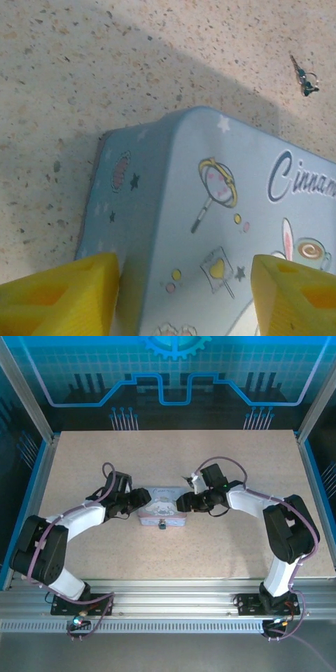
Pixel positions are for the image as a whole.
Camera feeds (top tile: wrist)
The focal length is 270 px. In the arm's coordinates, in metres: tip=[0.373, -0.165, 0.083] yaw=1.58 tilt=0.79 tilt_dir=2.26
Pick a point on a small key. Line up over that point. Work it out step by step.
Small key: pixel (305, 80)
Where the gripper would land: (184, 267)
Offset right in the picture ≈ 0.196 m
Offset up in the picture ≈ 0.116 m
Picture right, in the arm's axes = (cos(yaw), sin(yaw)) = (cos(1.58), sin(1.58)) = (-0.009, 1.000)
Picture up, in the arm's axes = (-sin(yaw), cos(yaw)) = (-1.000, -0.009)
Move = offset right × picture right + offset up × picture up = 0.196 × (-0.009, 1.000) + 0.116 × (-1.000, -0.009) = (-0.118, 0.195) m
New position = tip + move = (0.373, -0.165) + (-0.118, 0.195) = (0.255, 0.030) m
Distance to move = √((-0.118)² + 0.195²) = 0.228 m
Lined up to begin with (within 0.02 m)? 0.228 ≥ 0.02, so no
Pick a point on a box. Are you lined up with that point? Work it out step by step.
Box: pixel (188, 161)
Where the gripper would land: (184, 267)
Offset right in the picture ≈ -0.003 m
Offset up in the picture ≈ 0.036 m
Picture right, in the arm's axes = (cos(yaw), sin(yaw)) = (cos(1.58), sin(1.58)) = (-0.009, 1.000)
Picture up, in the arm's axes = (-sin(yaw), cos(yaw)) = (-1.000, -0.009)
Move = offset right × picture right + offset up × picture up = -0.003 × (-0.009, 1.000) + 0.036 × (-1.000, -0.009) = (-0.036, -0.003) m
New position = tip + move = (0.373, -0.165) + (-0.036, -0.003) = (0.337, -0.168) m
Distance to move = √((-0.036)² + (-0.003)²) = 0.036 m
Lined up (within 0.02 m)? 0.036 ≥ 0.02, so no
